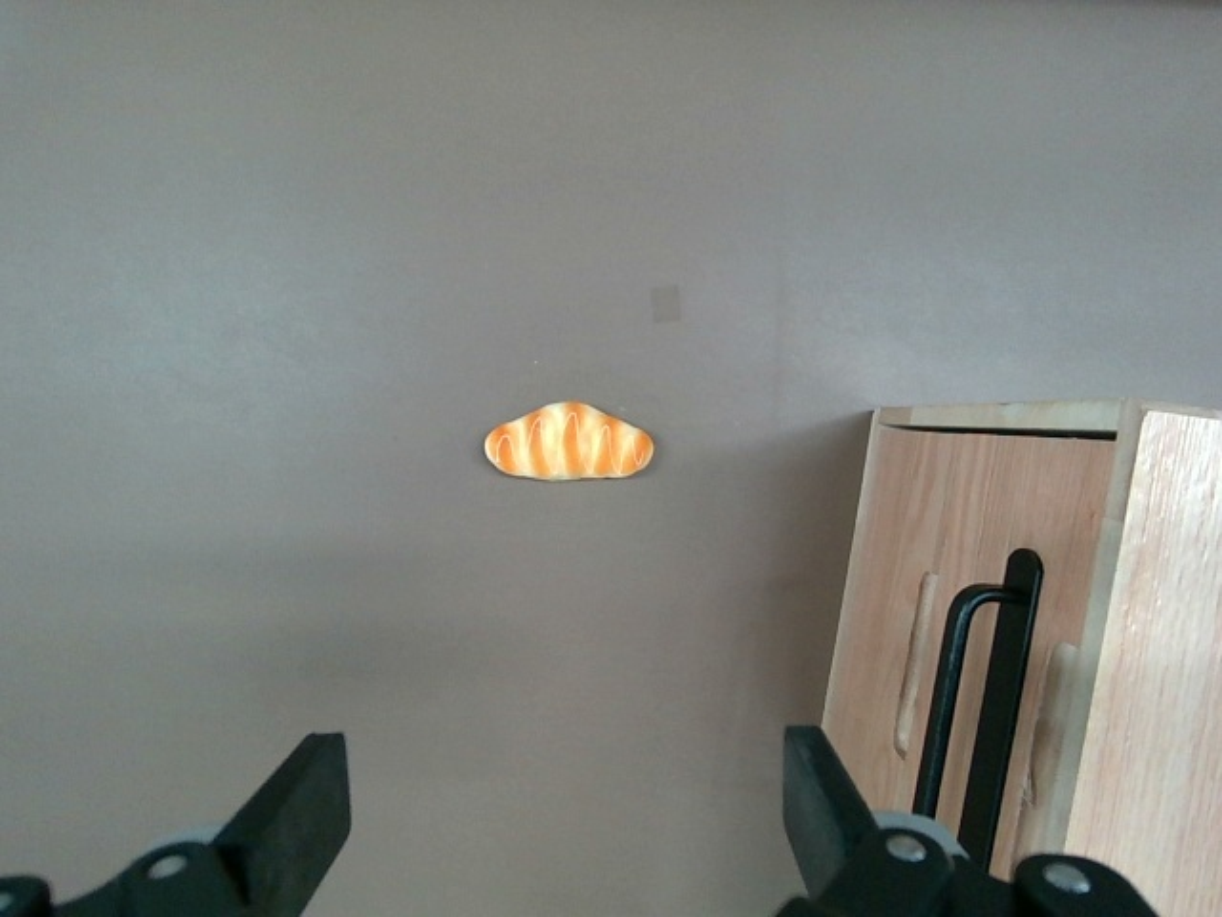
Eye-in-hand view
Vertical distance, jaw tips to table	46.5 centimetres
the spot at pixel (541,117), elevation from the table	0.0 centimetres
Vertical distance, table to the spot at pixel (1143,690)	32.7 centimetres
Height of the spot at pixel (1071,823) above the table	32.6 centimetres
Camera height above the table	62.4 centimetres
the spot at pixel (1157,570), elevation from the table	32.7 centimetres
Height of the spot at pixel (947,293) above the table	0.0 centimetres
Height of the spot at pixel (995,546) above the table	22.4 centimetres
